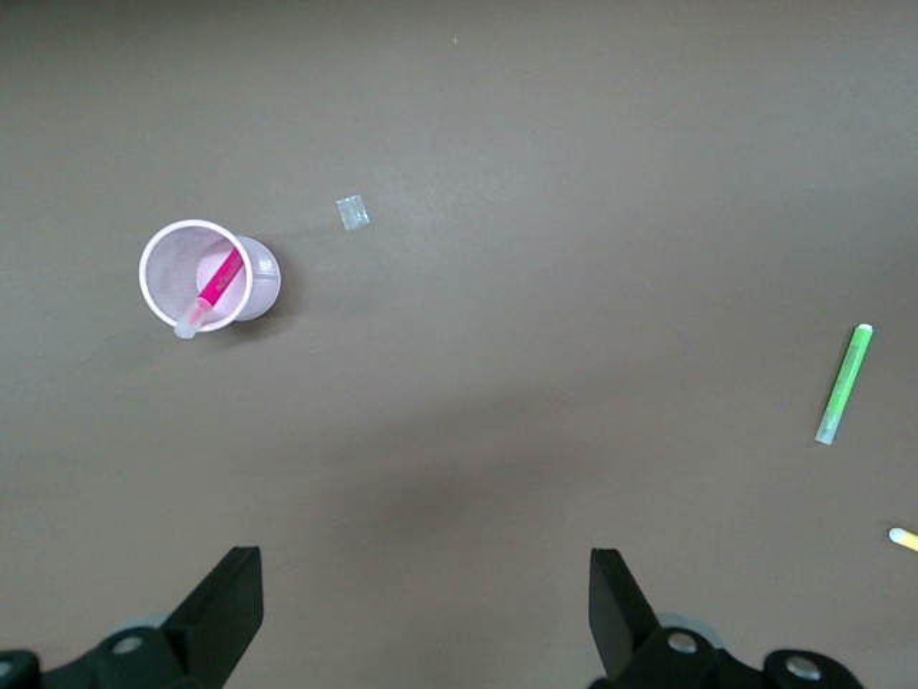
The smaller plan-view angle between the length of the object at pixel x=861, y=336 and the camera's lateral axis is 75°.
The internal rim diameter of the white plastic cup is 82 mm.
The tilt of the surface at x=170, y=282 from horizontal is 86°.
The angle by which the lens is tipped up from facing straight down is 6°.
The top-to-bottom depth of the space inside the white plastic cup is 87 mm.
